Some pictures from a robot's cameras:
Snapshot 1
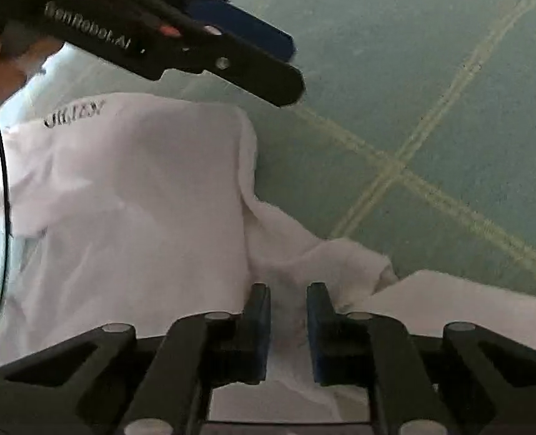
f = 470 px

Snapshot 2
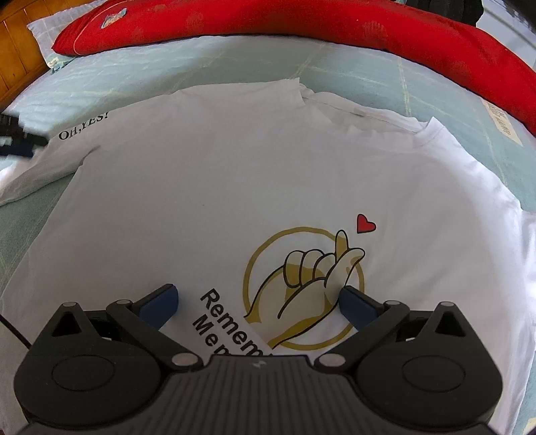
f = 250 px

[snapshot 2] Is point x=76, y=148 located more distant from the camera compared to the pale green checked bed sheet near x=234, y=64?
No.
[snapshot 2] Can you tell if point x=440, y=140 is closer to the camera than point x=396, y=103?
Yes.
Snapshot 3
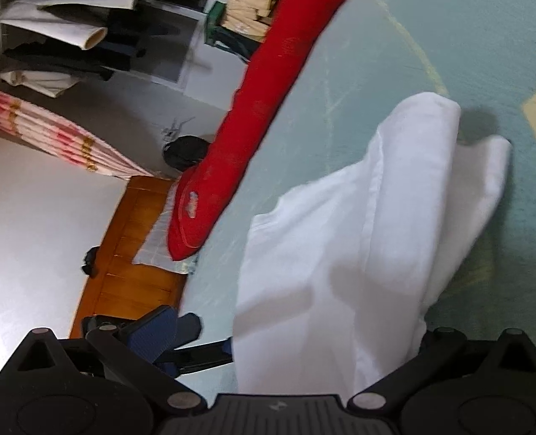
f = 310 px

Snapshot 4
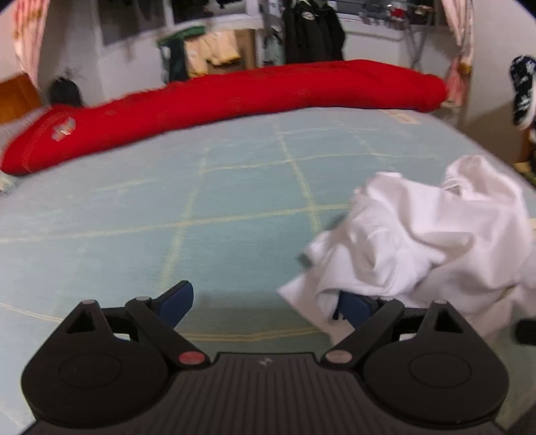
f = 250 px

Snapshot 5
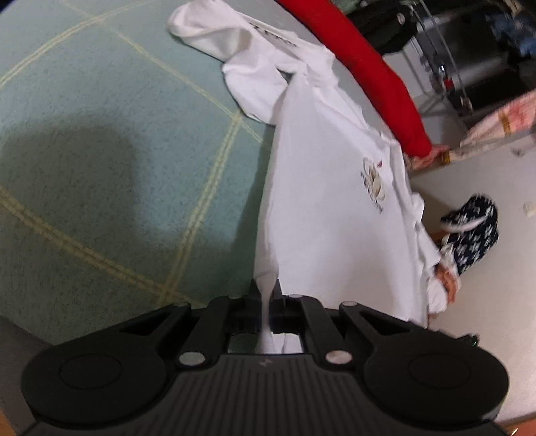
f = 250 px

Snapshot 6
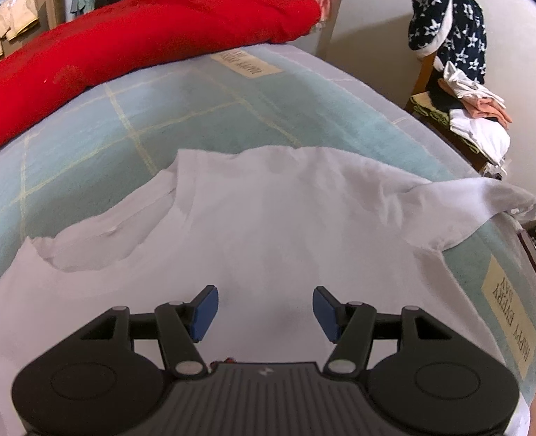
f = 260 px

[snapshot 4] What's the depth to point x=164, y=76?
Around 59.9in.
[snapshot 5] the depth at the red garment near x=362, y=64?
Around 24.1in.
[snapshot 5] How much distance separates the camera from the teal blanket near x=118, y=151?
Around 4.3in.
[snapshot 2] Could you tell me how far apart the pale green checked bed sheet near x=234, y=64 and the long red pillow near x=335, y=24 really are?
Around 8.7in.
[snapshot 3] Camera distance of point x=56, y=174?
Around 66.4in.
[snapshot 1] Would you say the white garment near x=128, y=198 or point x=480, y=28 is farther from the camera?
The white garment near x=128, y=198.
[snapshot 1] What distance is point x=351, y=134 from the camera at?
Around 7.2in.
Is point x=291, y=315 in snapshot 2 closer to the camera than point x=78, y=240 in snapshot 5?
No.
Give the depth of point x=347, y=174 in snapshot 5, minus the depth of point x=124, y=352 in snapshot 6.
9.4in.
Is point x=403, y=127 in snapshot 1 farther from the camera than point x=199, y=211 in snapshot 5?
Yes.
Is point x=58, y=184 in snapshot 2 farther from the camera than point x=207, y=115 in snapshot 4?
No.
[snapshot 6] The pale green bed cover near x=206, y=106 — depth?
Around 12.2in.
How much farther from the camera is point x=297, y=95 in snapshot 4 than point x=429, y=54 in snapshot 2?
13.0in.
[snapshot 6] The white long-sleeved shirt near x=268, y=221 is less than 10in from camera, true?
Yes.
